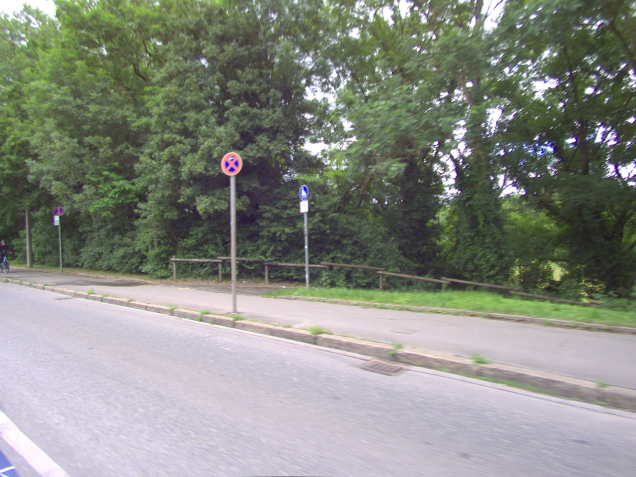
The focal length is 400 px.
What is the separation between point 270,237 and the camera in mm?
13738

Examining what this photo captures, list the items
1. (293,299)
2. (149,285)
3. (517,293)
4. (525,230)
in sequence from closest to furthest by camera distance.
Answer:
1. (293,299)
2. (517,293)
3. (149,285)
4. (525,230)

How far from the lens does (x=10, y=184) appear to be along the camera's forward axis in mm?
18476

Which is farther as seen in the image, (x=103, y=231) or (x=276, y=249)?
(x=103, y=231)

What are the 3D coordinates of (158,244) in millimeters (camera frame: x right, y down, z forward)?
(-5763, 201, 13921)

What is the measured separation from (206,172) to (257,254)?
3372mm

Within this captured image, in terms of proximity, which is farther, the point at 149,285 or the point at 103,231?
the point at 103,231

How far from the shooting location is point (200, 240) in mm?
13759

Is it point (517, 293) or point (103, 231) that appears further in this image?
point (103, 231)

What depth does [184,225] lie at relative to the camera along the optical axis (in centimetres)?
1597

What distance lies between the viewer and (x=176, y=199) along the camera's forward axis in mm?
13525

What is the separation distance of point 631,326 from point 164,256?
42.5 feet

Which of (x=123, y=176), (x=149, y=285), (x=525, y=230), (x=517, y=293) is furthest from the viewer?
(x=525, y=230)

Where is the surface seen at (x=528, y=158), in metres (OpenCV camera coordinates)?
(9.04, -3.38, 17.86)

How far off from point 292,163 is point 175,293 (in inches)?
229

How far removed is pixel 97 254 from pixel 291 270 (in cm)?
964

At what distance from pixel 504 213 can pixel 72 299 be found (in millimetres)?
14114

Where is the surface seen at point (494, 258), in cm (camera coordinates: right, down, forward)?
(581, 64, 1362)

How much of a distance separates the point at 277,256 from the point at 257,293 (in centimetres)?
214

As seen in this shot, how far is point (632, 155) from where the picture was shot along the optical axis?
16.2 m

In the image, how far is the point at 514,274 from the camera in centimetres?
1451

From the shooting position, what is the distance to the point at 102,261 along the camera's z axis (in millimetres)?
17263

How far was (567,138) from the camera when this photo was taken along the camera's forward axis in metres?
22.0
